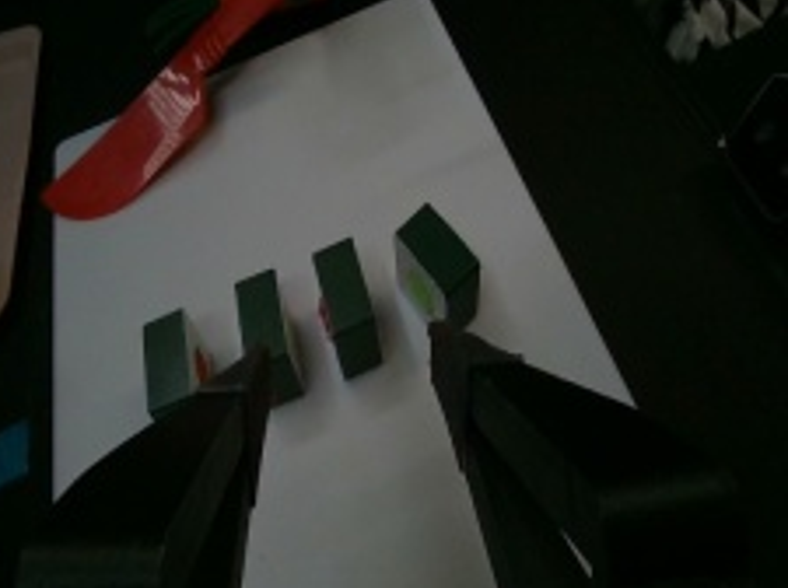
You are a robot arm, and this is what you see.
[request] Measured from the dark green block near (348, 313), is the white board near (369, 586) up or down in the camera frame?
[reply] Down.
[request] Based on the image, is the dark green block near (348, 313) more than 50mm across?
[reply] No.
